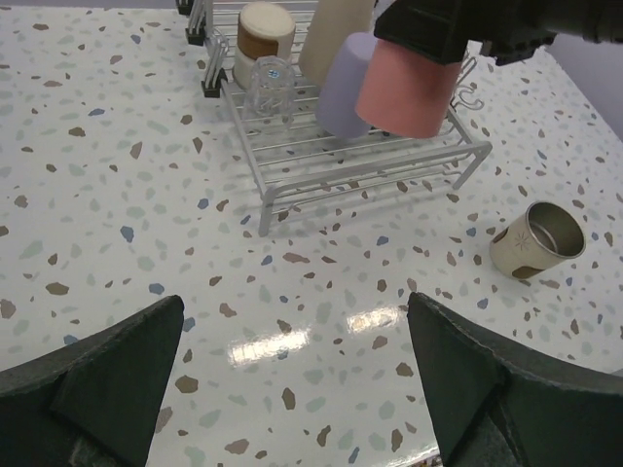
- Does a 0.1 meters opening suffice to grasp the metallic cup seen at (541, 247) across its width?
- Yes
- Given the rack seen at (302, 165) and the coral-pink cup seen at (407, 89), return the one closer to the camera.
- The coral-pink cup
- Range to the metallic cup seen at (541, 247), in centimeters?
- 42.4 centimeters
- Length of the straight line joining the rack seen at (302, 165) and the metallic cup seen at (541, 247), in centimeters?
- 30.5 centimeters
